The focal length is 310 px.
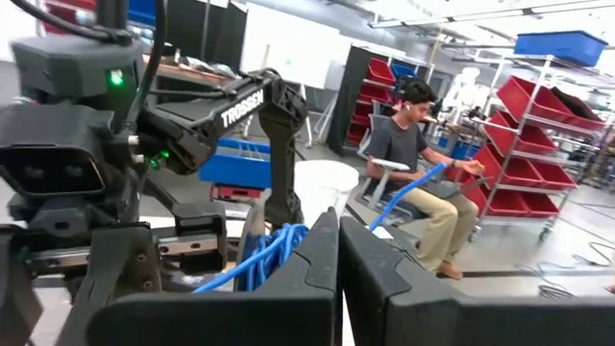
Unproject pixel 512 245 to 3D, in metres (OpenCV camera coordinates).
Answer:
(2.085, 0.725, 3.151)

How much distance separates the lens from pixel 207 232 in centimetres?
23.8

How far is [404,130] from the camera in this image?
2.199m

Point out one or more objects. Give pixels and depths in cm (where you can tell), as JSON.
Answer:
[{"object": "person", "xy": [413, 164], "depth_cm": 221.4}, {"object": "single strand", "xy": [402, 194]}]

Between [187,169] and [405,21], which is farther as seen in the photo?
[405,21]

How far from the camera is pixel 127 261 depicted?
0.179 meters

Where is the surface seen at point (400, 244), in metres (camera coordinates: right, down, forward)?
(0.274, 0.210, 0.931)

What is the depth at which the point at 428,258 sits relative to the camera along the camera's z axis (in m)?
2.021

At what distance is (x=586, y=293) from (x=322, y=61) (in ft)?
13.472

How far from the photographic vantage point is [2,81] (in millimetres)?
3873

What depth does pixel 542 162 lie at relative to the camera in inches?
125.09

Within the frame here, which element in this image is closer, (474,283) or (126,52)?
(126,52)

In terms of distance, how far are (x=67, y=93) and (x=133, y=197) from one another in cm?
8.0

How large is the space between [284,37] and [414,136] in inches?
119.48

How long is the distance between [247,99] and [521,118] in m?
3.023

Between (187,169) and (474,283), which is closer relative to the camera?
(187,169)

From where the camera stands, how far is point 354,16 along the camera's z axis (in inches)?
209.08

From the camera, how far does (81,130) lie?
18.0 centimetres
